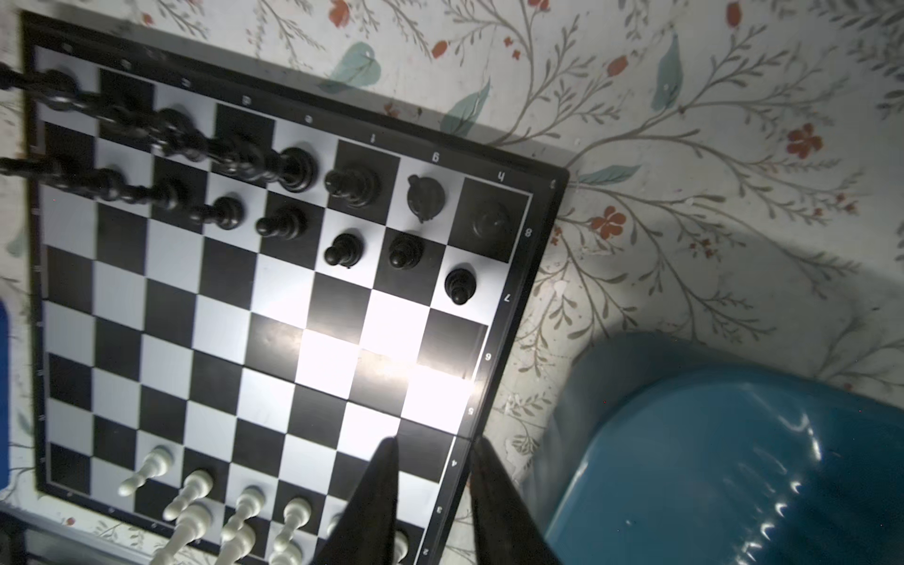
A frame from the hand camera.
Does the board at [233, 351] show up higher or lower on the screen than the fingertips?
The board at [233, 351] is higher in the picture.
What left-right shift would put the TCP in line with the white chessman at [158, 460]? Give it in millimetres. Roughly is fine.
For the white chessman at [158, 460]: 170mm to the left.
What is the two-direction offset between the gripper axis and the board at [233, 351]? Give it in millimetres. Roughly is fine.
The sideways and vertical offset from the gripper's axis to the board at [233, 351] is 114mm to the left and 30mm down.
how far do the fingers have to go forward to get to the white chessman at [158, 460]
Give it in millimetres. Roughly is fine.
The white chessman at [158, 460]: 67mm.
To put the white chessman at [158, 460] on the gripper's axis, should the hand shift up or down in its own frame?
To aim directly at the white chessman at [158, 460], the end effector must shift, in its own frame, down.
